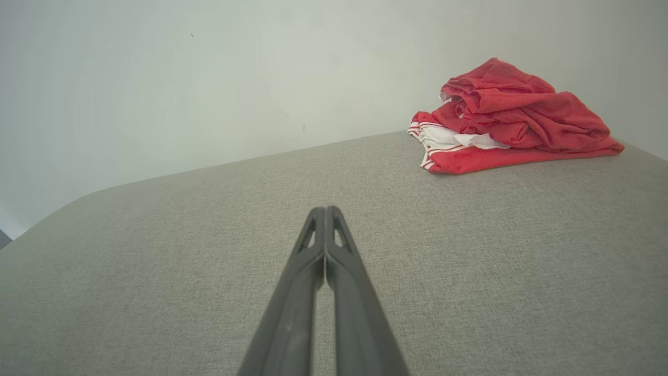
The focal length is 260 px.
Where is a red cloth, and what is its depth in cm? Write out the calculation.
Position in the image: (536, 119)
Endpoints: (510, 64), (522, 163)
Size in the image = sqrt((522 - 510)^2 + (163 - 64)^2) = 100 px
Actual size ≈ 11.1 cm
Depth = focal length * actual size / size in the image = 260 * 11.1 / 100 = 28.9 cm
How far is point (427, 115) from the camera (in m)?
0.418
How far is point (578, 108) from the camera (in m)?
0.266
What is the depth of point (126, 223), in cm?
35.8
